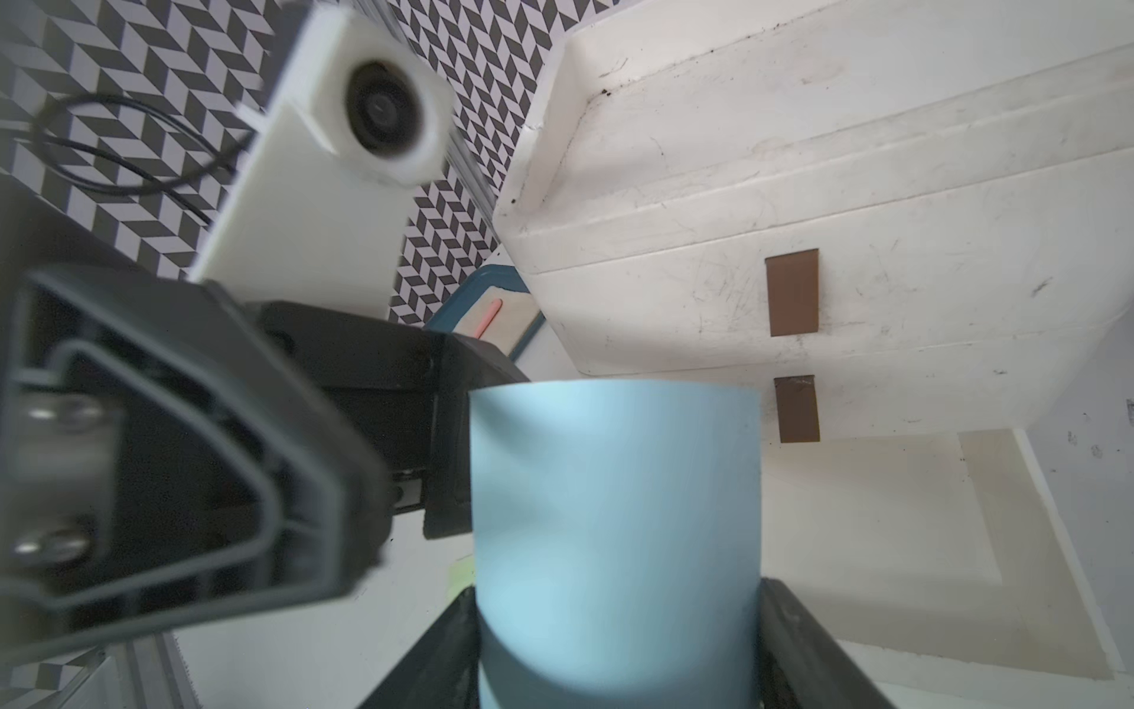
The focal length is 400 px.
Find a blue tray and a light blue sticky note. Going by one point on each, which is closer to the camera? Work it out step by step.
Blue tray: at (502, 276), depth ≈ 63.3 cm
Light blue sticky note: at (616, 471), depth ≈ 6.6 cm
Comparison: 6.6 < 63.3
Answer: light blue sticky note
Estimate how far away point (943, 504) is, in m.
0.264
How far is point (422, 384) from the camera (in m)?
0.138
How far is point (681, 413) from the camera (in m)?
0.068
